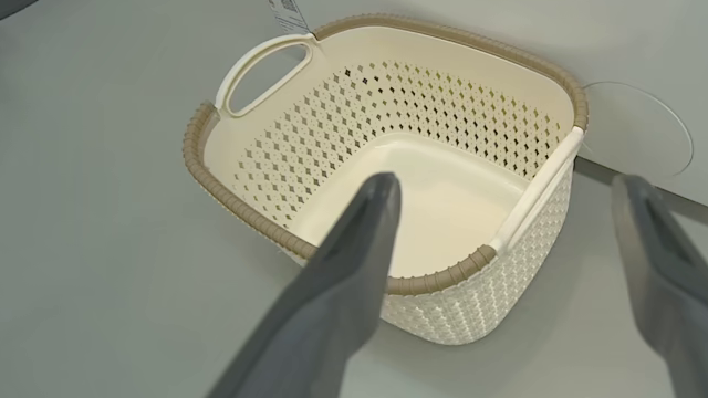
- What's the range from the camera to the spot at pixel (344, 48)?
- around 516 millimetres
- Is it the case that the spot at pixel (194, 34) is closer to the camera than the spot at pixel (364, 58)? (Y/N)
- N
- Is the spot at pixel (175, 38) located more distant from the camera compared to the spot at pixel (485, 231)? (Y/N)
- Y
